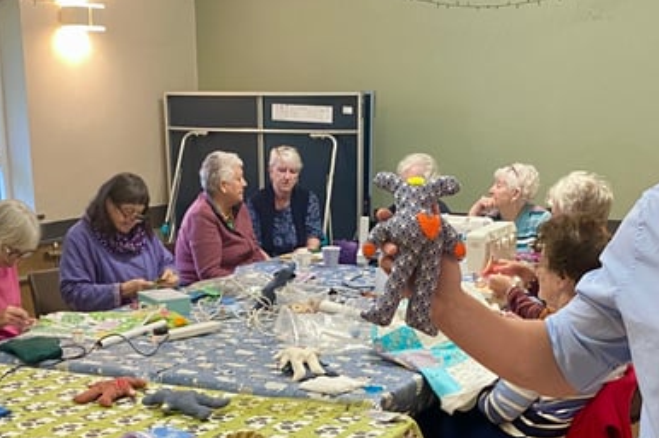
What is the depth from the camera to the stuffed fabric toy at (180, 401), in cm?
234.2
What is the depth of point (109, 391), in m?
2.445
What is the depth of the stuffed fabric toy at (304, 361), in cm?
265.8
